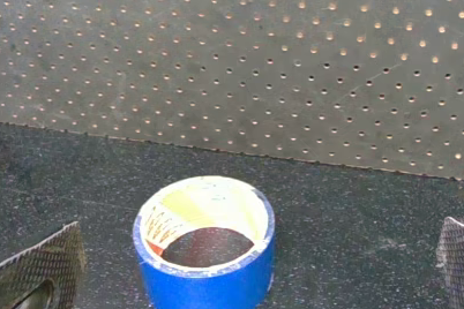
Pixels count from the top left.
Q: Which half of the picture would contain the part of the pegboard at (404, 43), right or left, after a flip that keeps the left and right edges where they are?
A: right
Q: To approach the pegboard at (404, 43), should a gripper at the image's centre head right or left in the picture?
A: right
